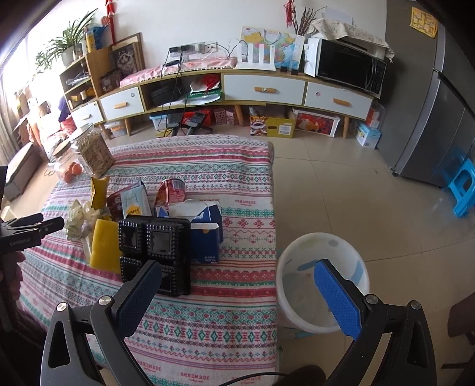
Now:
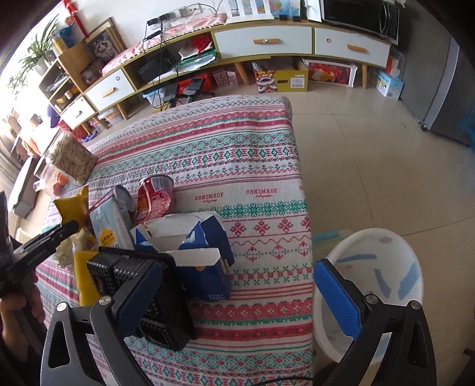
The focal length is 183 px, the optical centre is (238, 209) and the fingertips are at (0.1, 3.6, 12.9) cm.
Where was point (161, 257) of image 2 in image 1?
[181, 221]
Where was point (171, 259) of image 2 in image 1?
[188, 222]
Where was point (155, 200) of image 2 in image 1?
[172, 195]
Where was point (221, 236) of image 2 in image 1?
[218, 218]
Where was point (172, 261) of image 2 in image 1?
[188, 224]
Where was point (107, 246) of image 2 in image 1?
[136, 215]
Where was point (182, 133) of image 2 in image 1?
[192, 156]
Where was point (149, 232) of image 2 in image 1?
[168, 213]
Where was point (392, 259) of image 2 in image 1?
[339, 259]
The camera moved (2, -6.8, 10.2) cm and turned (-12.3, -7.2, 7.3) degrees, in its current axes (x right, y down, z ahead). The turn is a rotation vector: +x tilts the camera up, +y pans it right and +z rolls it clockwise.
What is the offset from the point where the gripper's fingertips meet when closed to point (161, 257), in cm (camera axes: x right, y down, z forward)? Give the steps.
Same point in image 1: (181, 221)
Lens distortion: small
Without the rotation = (181, 221) rotated by (12.3, 7.2, -7.3) degrees = (205, 187)
Disparity in y = 187 - 257 = -70 px
Pixels from centre = 187 - 209 = -22 px
Depth = (focal length × move down - pixels from centre × move ahead) / disparity = (183 × (-6.8) - (-22) × 10.2) / (-70) = (-1244.4 - (-224.4)) / (-70) = -1020 / (-70) = 14.6 cm
Right of the camera ≈ -6.8 cm
Down from the camera ≈ 4.3 cm
From the fingertips = (right, down, depth) - fingertips = (-6.8, 4.3, 14.6) - (0.1, 3.6, 12.9) = (-6.9, 0.7, 1.7) cm
Would the fingertips close on that exact spot? no
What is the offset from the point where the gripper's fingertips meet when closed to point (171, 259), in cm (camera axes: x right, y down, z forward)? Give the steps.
Same point in image 1: (188, 222)
Lens distortion: small
Without the rotation = (188, 222) rotated by (12.3, 7.2, -7.3) degrees = (211, 187)
Disparity in y = 187 - 259 = -72 px
Pixels from centre = 187 - 209 = -22 px
Depth = (focal length × move down - pixels from centre × move ahead) / disparity = (183 × (-6.8) - (-22) × 10.2) / (-72) = (-1244.4 - (-224.4)) / (-72) = -1020 / (-72) = 14.2 cm
Right of the camera ≈ -5.6 cm
Down from the camera ≈ 4.2 cm
From the fingertips = (right, down, depth) - fingertips = (-5.6, 4.2, 14.2) - (0.1, 3.6, 12.9) = (-5.7, 0.6, 1.3) cm
Would the fingertips close on that exact spot? no
